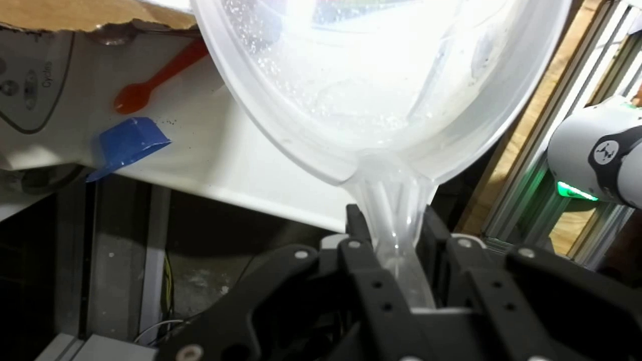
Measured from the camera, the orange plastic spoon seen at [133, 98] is 51.0 centimetres away.
